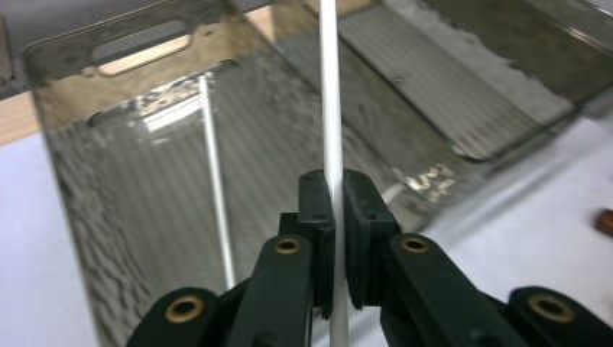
3D distance between the white chopstick at (331, 109) and the point at (558, 243): 222 millimetres
distance from the point at (473, 127) to the point at (83, 253): 295 millimetres
the white chopstick at (331, 109) camera distance: 100 millimetres
Distance (the point at (489, 243), the point at (107, 240)): 249 millimetres
